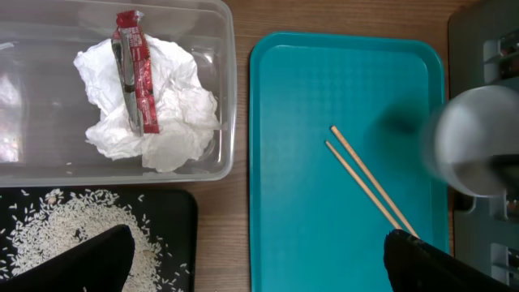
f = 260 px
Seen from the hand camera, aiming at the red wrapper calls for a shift up.
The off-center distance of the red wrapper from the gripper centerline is 125 mm left.
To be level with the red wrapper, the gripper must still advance 201 mm.
